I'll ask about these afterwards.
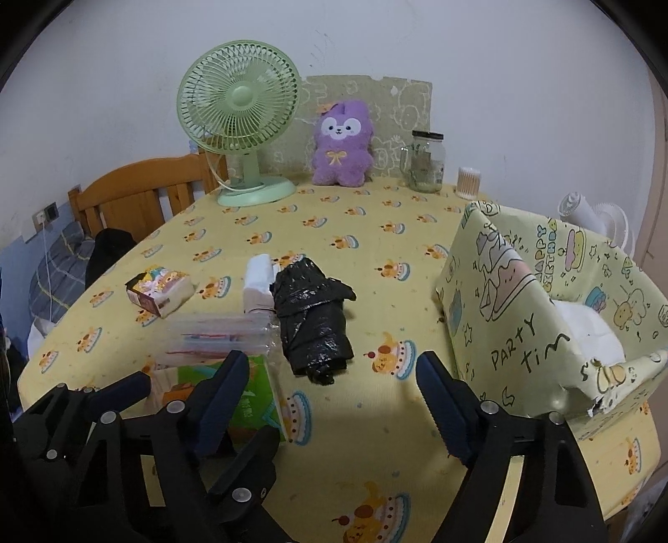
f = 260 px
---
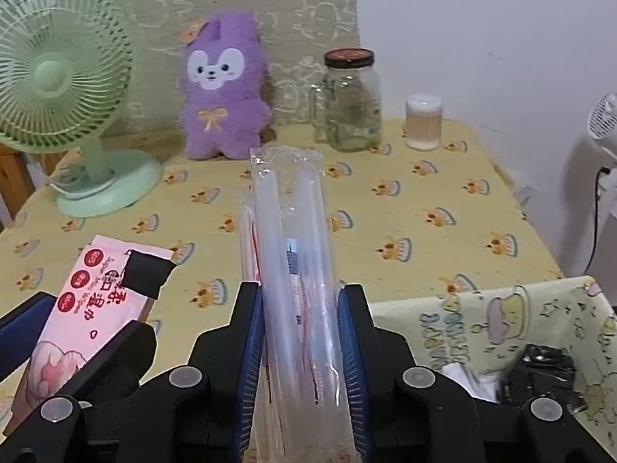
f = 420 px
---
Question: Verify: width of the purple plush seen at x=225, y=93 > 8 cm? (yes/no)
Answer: Yes

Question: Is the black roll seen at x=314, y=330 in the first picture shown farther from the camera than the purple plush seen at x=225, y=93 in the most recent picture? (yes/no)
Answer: No

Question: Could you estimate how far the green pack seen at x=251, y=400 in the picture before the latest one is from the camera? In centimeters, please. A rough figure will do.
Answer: Approx. 12 cm

